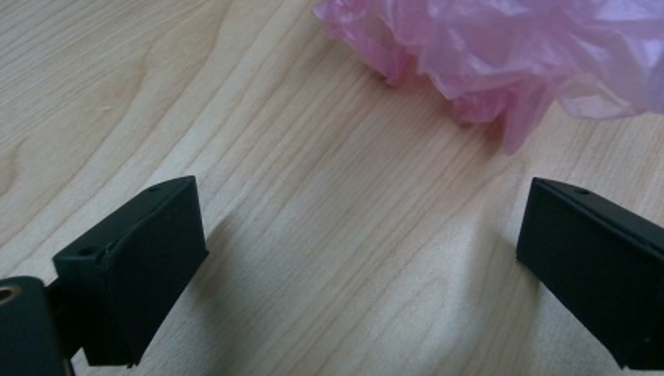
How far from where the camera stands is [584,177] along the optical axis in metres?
0.11

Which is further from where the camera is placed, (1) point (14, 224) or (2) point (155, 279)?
(1) point (14, 224)

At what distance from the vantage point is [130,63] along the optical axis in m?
0.13

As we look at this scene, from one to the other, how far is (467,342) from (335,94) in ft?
0.28

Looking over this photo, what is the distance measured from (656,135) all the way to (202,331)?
155 mm

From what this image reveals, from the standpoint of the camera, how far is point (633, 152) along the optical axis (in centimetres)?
11.1

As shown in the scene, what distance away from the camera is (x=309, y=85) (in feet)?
0.40

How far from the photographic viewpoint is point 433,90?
121mm

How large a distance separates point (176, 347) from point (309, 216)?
0.05 meters

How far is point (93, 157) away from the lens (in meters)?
0.11

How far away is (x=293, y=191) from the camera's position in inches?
4.12

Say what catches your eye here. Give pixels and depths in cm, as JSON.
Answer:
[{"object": "pale wooden table", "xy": [235, 101], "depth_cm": 11.9}, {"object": "crumpled pink plastic bag", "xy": [500, 47], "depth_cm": 7.9}]

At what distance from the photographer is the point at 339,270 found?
9.5 cm

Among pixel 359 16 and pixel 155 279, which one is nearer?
pixel 155 279

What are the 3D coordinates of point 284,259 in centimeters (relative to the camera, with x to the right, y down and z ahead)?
(-1.3, 2.0, 9.6)

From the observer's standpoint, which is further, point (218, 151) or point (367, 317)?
point (218, 151)

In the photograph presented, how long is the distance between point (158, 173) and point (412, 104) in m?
0.09

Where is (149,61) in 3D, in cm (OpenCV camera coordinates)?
(-6.8, -4.7, 12.7)
